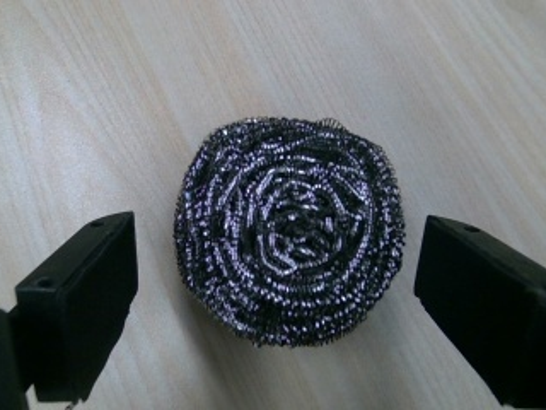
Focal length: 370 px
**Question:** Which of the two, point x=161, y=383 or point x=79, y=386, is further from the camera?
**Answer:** Point x=161, y=383

